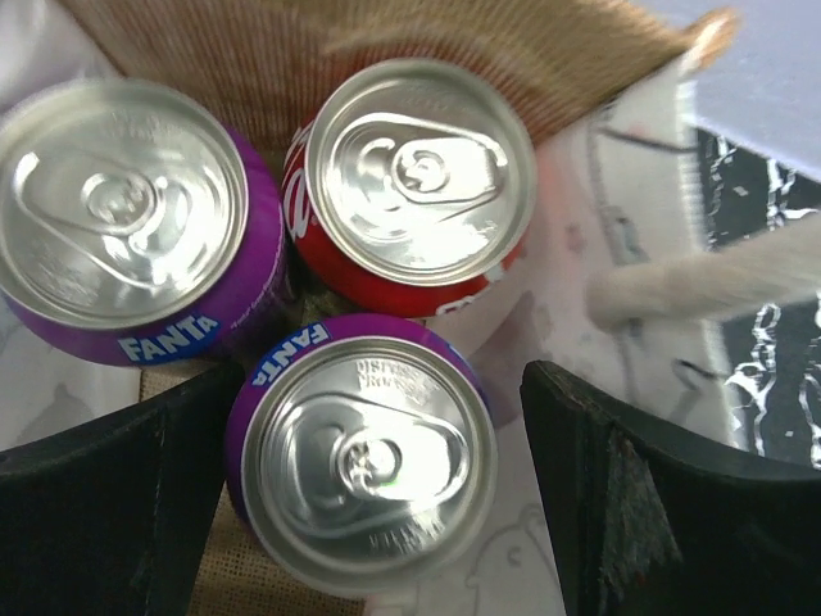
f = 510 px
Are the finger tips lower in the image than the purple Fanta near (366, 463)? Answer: no
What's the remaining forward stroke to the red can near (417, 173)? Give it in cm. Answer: 1.8 cm
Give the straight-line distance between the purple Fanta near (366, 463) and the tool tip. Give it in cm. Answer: 5.0 cm
